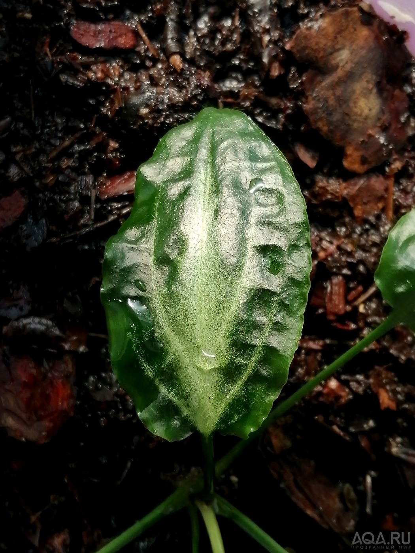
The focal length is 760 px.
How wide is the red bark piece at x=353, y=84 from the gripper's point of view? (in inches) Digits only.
0.7
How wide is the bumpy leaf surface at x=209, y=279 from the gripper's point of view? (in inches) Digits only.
1.1
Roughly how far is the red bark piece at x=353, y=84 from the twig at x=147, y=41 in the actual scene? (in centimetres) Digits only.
3.5
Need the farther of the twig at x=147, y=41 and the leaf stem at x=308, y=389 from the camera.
twig
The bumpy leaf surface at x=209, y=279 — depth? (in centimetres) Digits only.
9.9
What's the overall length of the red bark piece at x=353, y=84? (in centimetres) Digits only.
2.6
